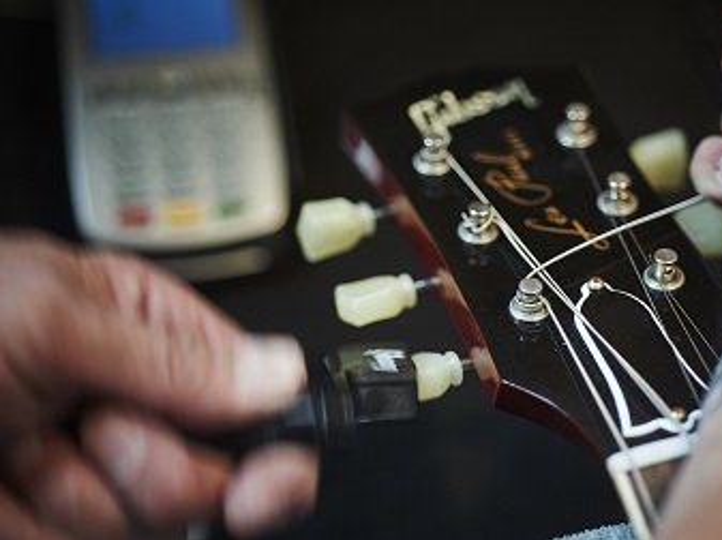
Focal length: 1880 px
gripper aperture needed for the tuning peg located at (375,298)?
about 1.5 cm
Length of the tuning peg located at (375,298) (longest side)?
about 3.6 cm
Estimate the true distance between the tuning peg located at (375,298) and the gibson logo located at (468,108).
about 8.8 cm
